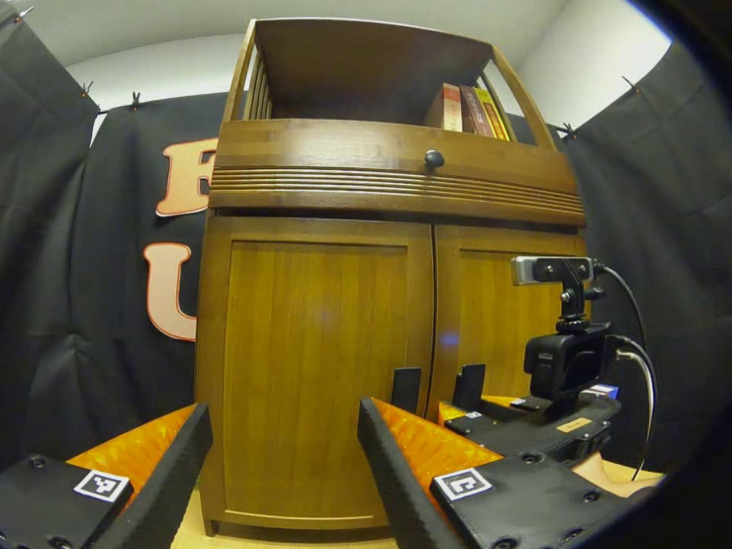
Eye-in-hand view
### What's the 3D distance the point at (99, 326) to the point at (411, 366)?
0.939 m

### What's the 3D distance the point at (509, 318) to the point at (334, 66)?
0.772 m

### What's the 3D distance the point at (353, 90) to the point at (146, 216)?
0.783 m

